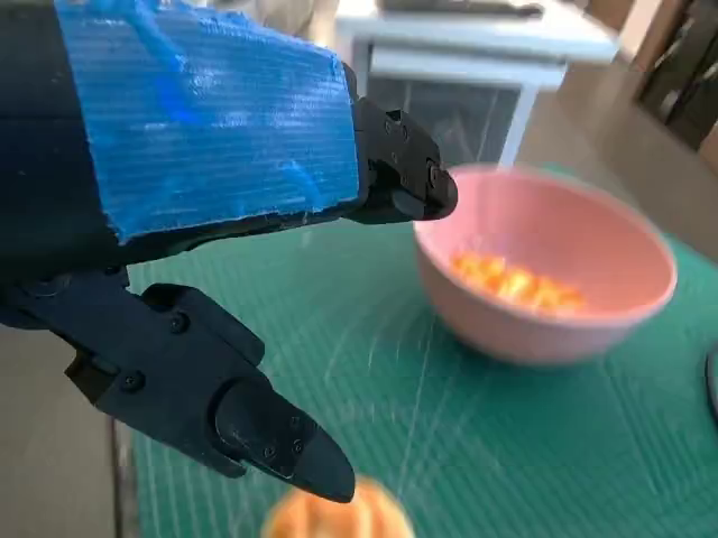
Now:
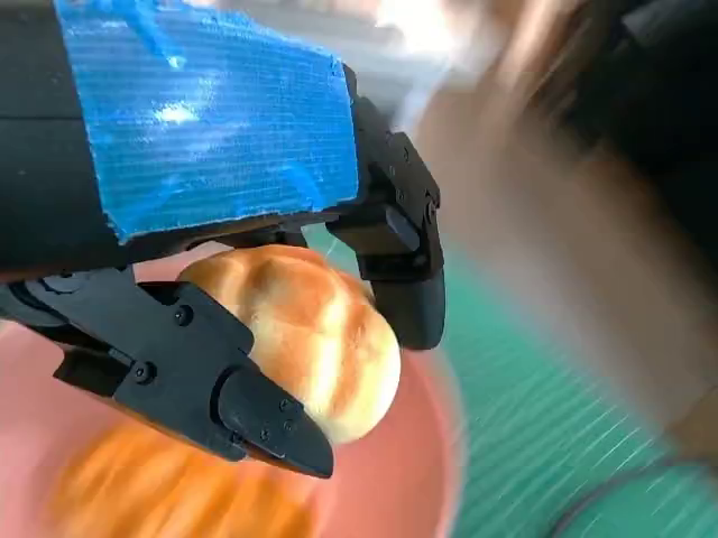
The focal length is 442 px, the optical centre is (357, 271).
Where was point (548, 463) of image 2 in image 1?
[712, 307]
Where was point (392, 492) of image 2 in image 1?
[618, 287]
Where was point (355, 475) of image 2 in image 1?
[584, 287]
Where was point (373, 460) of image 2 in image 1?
[597, 277]
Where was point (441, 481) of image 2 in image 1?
[662, 265]
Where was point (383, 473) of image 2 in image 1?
[607, 281]
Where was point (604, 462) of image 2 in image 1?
out of view
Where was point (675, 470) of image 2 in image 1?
out of view
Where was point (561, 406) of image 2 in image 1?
out of view
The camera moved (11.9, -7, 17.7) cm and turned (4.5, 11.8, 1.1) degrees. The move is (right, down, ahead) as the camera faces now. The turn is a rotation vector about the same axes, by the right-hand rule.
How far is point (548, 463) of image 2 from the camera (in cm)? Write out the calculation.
Match in image 1: (712, 307)
Lens distortion: small
With the camera's turn undone = (712, 307) rotated by (-4.5, -11.8, -1.1) degrees = (585, 330)
Disparity in y = 330 - 463 = -133 px
Pixels from centre = 330 - 271 = 59 px
Depth = (focal length × move down - pixels from centre × move ahead) / disparity = (442 × (-7) - 59 × 17.7) / (-133) = (-3094 - 1044.3) / (-133) = -4138.3 / (-133) = 31.1 cm
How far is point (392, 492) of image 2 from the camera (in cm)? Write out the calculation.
Match in image 1: (618, 287)
Lens distortion: small
With the camera's turn undone = (618, 287) rotated by (-4.5, -11.8, -1.1) degrees = (509, 315)
Disparity in y = 315 - 492 = -177 px
Pixels from centre = 315 - 271 = 44 px
Depth = (focal length × move down - pixels from centre × move ahead) / disparity = (442 × (-7) - 44 × 17.7) / (-177) = (-3094 - 778.8) / (-177) = -3872.8 / (-177) = 21.9 cm
